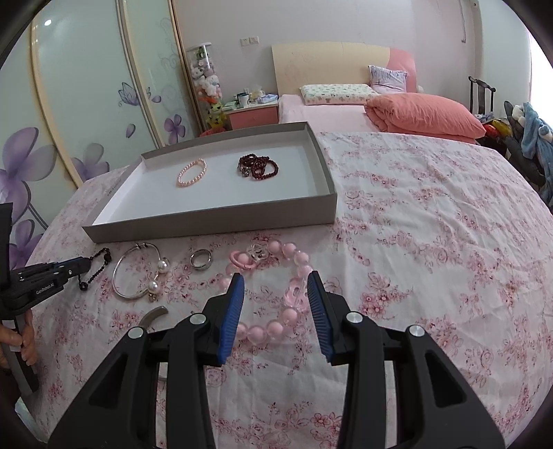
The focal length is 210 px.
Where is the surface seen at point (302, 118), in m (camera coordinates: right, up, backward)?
(0.170, 0.694, -1.269)

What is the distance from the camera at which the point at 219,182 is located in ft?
0.891

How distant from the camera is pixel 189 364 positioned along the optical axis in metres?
0.051

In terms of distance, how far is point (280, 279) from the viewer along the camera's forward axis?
162mm

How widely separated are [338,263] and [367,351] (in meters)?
0.111

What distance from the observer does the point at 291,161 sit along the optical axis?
28.3 cm

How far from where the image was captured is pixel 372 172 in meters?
0.249

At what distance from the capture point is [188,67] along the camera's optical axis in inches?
60.13

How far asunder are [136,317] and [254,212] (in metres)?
0.144

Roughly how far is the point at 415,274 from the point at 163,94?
1.882 m

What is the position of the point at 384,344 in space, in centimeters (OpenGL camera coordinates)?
(3.9, -4.3, -6.1)

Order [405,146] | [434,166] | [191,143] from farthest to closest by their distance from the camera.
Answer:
[191,143] > [405,146] > [434,166]

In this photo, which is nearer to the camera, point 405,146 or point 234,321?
point 234,321

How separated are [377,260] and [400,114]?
3.321 ft

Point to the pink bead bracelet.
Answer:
(276, 324)

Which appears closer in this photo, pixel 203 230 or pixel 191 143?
pixel 203 230

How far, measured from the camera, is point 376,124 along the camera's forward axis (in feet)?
3.632

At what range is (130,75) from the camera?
2.967ft
